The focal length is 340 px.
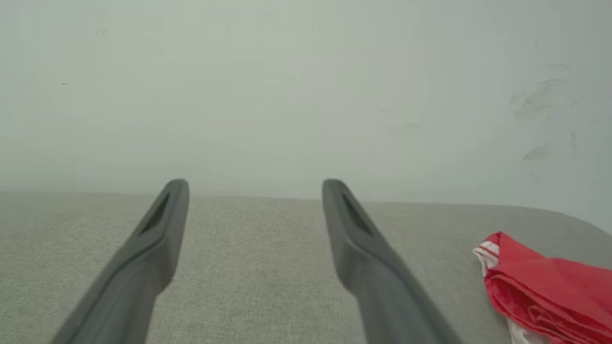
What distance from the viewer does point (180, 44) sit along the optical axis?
56.9 cm

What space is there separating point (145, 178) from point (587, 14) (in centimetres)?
79.4

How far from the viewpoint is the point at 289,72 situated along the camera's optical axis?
22.98 inches

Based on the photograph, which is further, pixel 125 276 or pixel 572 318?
pixel 572 318

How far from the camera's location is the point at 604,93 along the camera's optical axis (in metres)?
0.58

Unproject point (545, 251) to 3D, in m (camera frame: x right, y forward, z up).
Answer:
(0.249, 0.391, -0.084)

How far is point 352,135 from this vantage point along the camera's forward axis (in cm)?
62.1

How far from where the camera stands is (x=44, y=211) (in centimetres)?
43.4

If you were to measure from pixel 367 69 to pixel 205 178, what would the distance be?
0.36 metres

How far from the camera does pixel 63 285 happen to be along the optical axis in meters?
0.29

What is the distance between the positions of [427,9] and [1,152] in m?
0.90

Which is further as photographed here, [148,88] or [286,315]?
[148,88]

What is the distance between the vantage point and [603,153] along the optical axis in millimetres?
617

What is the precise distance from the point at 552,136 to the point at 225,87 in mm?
555

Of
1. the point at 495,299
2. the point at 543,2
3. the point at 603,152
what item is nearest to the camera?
the point at 495,299

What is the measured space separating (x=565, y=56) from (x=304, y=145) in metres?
0.42

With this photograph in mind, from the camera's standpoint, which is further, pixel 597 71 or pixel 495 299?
pixel 597 71

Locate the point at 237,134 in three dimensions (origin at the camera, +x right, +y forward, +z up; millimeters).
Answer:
(-129, 626, 72)

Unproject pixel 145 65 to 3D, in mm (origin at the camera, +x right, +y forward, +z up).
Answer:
(-294, 582, 197)

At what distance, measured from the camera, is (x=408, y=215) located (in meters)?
0.46

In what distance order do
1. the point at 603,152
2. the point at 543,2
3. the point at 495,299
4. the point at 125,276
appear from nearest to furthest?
the point at 125,276, the point at 495,299, the point at 543,2, the point at 603,152

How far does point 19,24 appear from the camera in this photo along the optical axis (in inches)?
22.01

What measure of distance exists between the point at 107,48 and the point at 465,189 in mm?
699
